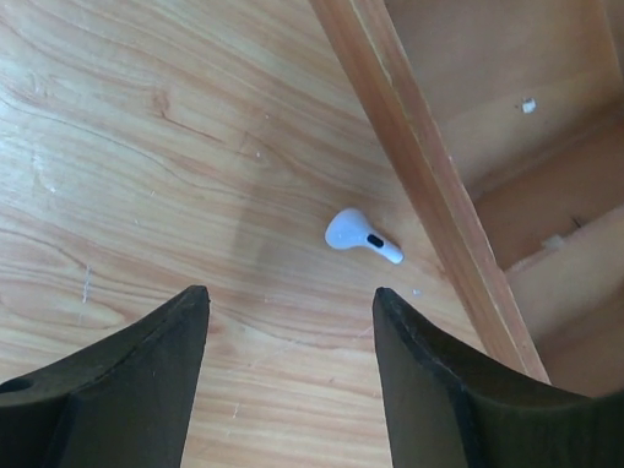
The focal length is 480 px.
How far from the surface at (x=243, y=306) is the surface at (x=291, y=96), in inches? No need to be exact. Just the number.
3
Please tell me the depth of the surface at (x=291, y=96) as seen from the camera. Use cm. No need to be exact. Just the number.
16
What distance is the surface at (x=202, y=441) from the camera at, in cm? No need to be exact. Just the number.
20
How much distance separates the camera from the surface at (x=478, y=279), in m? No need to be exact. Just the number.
0.14
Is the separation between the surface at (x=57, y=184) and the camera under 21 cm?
yes
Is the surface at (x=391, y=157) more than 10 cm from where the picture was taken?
yes
